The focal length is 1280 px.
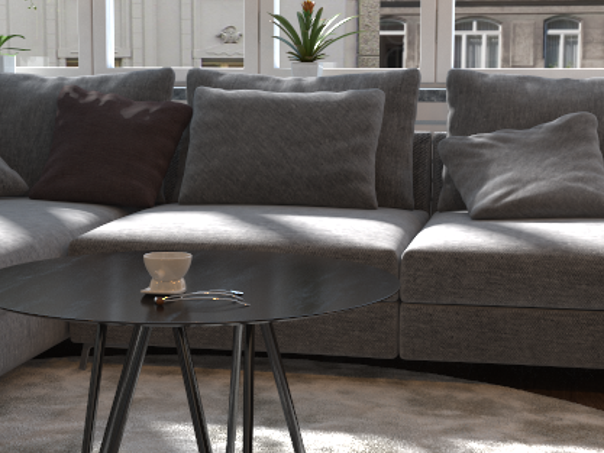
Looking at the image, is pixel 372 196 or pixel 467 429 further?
pixel 372 196

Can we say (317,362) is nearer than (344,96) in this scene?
Yes

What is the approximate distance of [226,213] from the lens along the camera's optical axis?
12.9ft

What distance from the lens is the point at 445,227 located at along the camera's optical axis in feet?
12.2

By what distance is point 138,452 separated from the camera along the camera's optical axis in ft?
9.60

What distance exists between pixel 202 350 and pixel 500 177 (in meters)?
1.07

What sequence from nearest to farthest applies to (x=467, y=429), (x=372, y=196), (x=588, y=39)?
(x=467, y=429) < (x=372, y=196) < (x=588, y=39)

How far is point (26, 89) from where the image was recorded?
457 centimetres

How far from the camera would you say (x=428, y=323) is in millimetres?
3475

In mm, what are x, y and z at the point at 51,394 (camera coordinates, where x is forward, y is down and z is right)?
(3433, 454, -677)

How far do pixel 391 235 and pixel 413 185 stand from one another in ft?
2.47

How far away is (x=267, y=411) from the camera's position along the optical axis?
329 centimetres

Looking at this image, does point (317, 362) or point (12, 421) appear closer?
point (12, 421)

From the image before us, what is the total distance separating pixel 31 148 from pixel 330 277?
2166 mm

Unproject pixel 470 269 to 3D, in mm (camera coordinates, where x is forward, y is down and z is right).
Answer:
(3434, 117, 448)

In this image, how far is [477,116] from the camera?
167 inches

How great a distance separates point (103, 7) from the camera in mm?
5119

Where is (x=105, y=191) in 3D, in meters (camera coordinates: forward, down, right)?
(4.23, -0.11, -0.65)

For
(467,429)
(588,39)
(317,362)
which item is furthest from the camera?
(588,39)

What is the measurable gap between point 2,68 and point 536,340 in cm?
255

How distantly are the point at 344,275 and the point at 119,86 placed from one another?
83.8 inches

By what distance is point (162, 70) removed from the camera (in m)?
4.53

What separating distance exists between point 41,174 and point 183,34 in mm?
58932
